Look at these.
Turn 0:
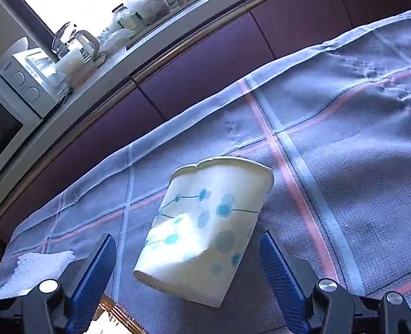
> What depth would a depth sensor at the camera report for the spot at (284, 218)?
About 15.1 cm from the camera.
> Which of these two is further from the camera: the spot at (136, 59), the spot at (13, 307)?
The spot at (136, 59), I'd say.
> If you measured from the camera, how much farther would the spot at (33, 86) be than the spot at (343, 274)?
Roughly 53.5 cm.
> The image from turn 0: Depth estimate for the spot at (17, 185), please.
It's about 58.3 cm away.
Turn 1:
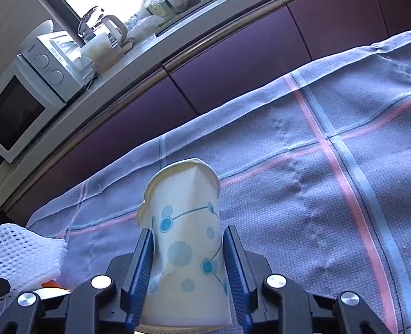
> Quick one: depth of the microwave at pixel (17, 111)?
Close to 67.7 cm.
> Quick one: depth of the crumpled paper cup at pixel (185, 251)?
Roughly 9.6 cm from the viewpoint.
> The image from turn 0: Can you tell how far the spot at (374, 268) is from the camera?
Maybe 9.9 cm.
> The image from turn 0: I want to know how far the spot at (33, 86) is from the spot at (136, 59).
Around 41.1 cm, point to point.
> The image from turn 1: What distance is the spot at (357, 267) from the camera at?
It's roughly 11.0 cm from the lens.
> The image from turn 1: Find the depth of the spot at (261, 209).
Roughly 17.4 cm.
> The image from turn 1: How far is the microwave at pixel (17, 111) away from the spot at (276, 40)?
It comes to 83.6 cm.
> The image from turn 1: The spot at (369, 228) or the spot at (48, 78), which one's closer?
the spot at (369, 228)
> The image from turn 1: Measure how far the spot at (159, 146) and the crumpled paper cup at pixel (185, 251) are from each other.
It's about 22.3 cm.
